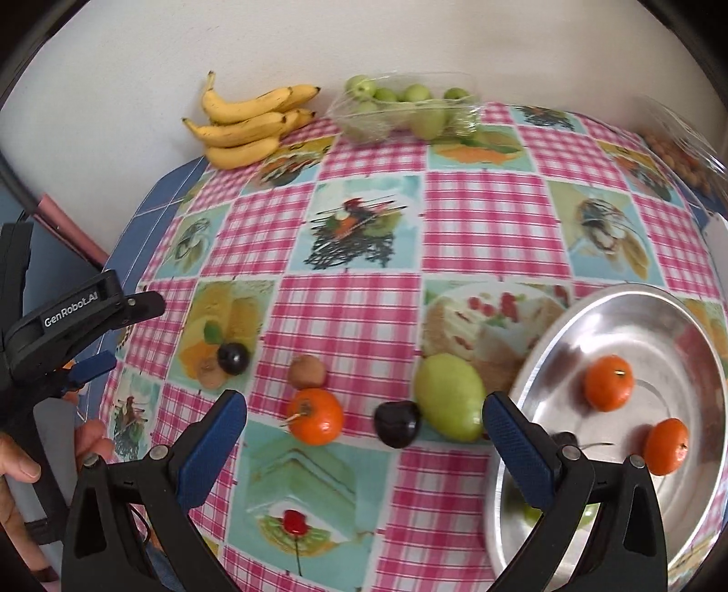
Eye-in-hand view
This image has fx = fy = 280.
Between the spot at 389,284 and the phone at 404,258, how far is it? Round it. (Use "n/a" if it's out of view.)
n/a
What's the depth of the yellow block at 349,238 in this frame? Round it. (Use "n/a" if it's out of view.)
n/a
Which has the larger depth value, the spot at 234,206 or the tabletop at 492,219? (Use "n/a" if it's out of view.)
the spot at 234,206
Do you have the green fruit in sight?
yep
